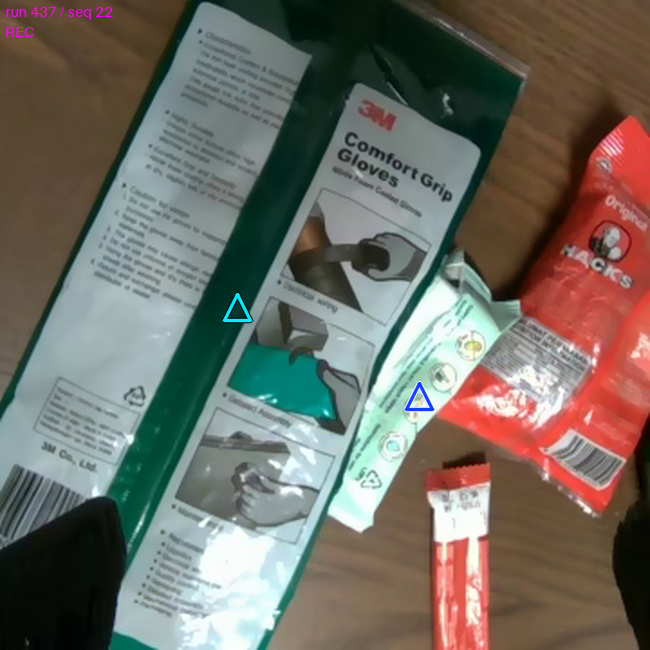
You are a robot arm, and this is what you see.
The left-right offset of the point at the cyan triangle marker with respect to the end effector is 5 cm to the left.
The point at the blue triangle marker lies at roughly 25 cm from the camera.
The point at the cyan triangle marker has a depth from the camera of 23 cm.
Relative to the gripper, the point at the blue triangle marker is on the right.
